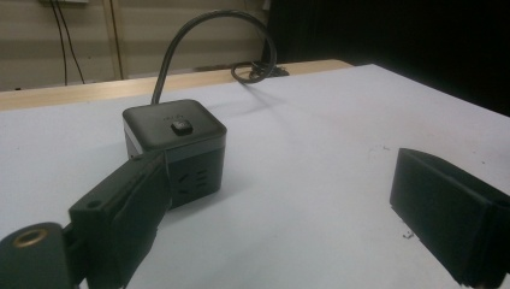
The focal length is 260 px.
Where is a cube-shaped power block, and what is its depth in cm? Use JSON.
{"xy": [172, 127], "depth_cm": 17.7}
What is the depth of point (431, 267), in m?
0.183
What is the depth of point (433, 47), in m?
0.736
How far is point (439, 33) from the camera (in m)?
0.720
